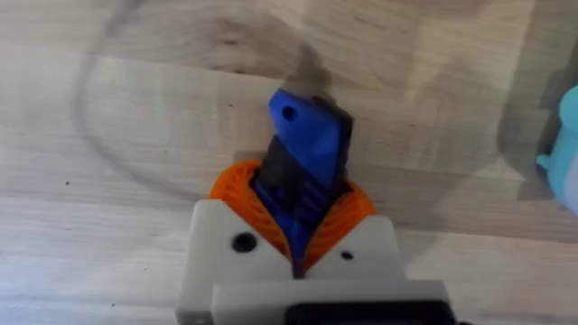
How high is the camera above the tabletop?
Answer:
7.1 inches
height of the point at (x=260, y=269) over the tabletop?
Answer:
3.9 inches
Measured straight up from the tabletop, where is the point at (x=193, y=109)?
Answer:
0.0 inches
